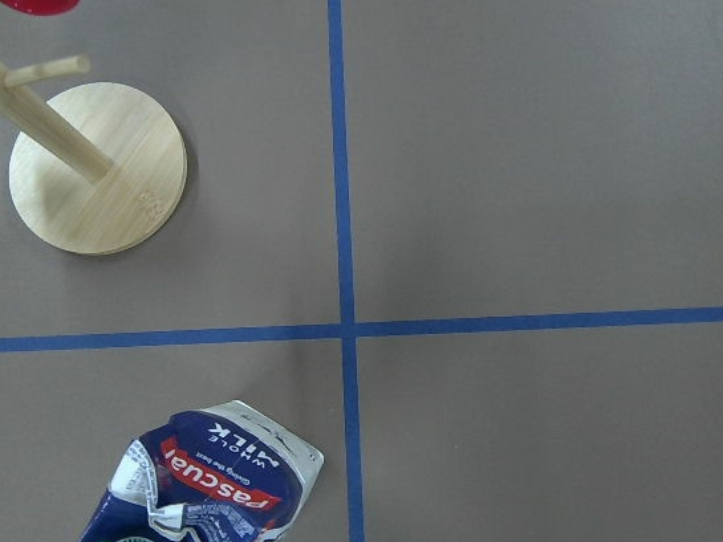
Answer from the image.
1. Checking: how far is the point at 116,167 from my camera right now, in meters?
It's 0.436 meters away.
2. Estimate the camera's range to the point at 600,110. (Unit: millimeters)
Looks like 454 millimeters.
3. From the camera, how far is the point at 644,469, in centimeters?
41.1 centimeters from the camera.
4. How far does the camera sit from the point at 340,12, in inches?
I'd estimate 18.4 inches.
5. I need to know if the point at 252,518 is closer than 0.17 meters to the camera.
No.
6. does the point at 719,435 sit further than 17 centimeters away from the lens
Yes.
